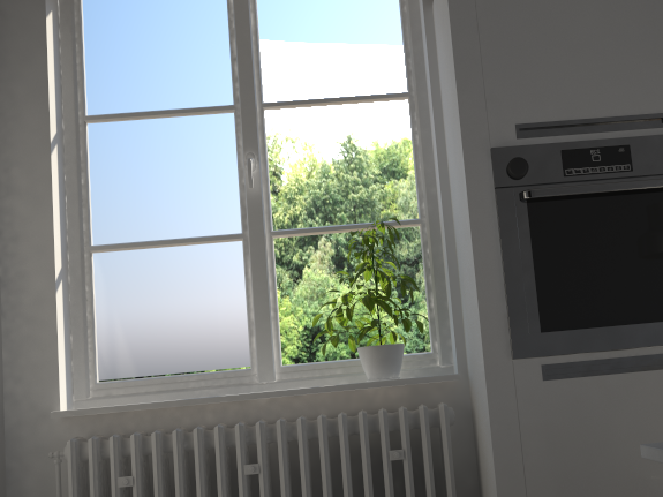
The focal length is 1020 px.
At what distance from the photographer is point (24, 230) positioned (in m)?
3.47

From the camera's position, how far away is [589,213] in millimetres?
2888

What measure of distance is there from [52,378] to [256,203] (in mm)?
880

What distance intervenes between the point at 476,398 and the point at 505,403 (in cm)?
30

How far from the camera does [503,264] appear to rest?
2.87 meters

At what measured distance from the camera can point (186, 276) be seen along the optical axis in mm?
3620

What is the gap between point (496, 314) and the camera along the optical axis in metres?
2.86

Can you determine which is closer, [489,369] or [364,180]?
[489,369]

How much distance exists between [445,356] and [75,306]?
1.27 metres

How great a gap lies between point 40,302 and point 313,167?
353 inches

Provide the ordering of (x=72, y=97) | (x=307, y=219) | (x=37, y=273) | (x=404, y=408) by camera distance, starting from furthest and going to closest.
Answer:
1. (x=307, y=219)
2. (x=72, y=97)
3. (x=37, y=273)
4. (x=404, y=408)

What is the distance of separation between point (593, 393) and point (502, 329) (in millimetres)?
312

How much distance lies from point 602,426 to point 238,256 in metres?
1.43

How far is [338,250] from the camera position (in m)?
12.2

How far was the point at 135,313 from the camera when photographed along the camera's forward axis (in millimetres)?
3610

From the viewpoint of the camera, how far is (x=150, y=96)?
371 centimetres

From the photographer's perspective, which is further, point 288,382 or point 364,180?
point 364,180

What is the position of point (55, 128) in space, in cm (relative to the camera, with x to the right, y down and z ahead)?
(-93, -41, 358)

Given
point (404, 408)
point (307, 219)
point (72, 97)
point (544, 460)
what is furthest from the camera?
point (307, 219)

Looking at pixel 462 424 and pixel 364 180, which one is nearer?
pixel 462 424

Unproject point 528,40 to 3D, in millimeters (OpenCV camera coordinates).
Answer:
(581, -613, 2964)

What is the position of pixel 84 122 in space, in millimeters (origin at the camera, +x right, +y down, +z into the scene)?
(-864, -444, 3690)

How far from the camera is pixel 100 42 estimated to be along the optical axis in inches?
147
